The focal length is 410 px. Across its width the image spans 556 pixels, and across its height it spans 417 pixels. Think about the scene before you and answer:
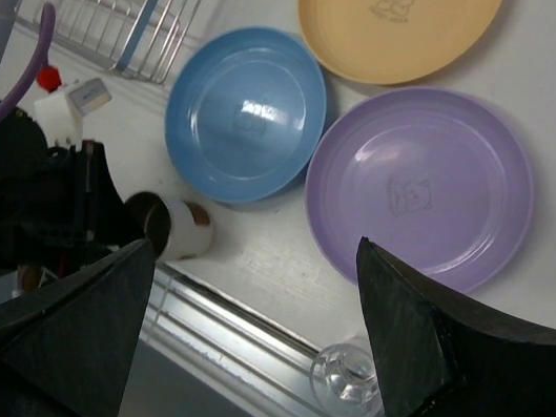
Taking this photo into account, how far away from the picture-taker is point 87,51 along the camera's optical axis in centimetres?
58.1

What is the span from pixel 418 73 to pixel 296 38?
14.7 centimetres

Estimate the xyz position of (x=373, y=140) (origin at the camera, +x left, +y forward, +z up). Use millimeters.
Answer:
(-96, 418, 69)

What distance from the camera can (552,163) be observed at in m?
0.365

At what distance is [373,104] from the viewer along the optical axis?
40.6 centimetres

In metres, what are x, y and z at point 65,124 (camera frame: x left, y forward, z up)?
(0.193, 0.366, 0.076)

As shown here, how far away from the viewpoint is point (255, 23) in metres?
0.485

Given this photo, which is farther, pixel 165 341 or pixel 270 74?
pixel 165 341

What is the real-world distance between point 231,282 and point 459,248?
242 mm

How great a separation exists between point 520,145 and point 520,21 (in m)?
0.125

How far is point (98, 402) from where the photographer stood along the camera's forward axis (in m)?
0.103

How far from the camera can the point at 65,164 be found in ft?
1.170

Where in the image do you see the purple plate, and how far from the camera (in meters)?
[417,185], 0.401 meters

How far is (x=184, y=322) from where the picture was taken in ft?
1.614

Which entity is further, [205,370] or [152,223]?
[205,370]

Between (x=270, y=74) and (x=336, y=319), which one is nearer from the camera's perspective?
(x=336, y=319)

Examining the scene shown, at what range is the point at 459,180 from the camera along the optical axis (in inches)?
15.21

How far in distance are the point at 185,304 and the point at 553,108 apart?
428 millimetres
